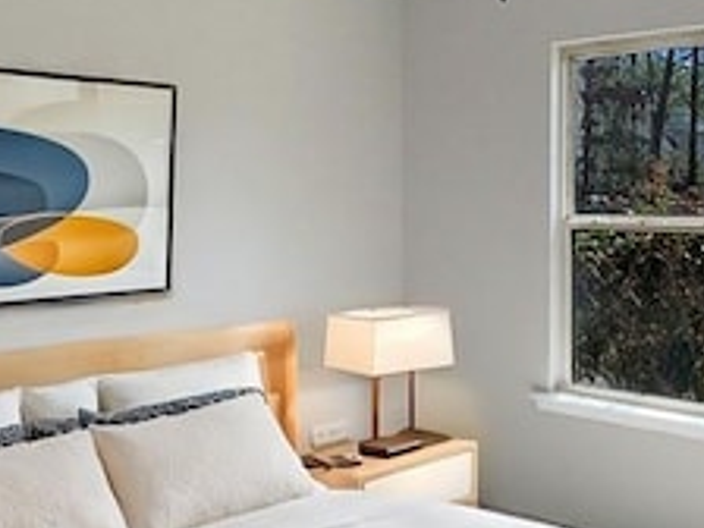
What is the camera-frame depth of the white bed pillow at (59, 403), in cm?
329.5
